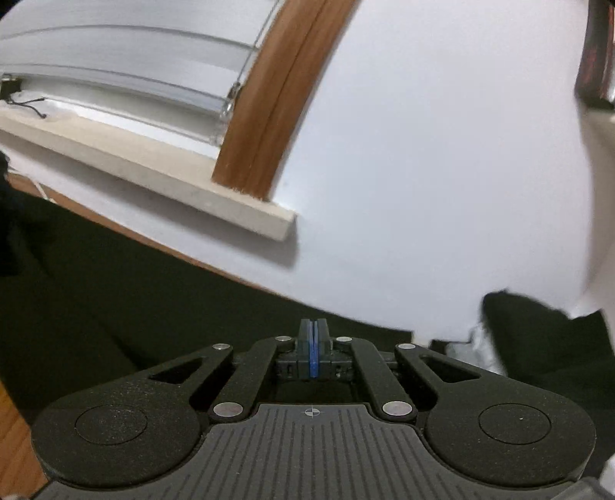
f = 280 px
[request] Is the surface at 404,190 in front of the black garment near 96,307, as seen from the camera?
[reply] no
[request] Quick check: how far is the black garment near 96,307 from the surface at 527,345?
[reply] 0.461 metres
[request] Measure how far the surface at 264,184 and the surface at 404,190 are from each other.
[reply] 0.170 metres
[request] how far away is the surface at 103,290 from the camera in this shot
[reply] 0.219 metres
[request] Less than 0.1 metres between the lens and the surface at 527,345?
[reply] no
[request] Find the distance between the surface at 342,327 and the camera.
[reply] 0.335 metres
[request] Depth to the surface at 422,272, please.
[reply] 0.374 metres
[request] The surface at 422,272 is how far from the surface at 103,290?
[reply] 0.381 metres
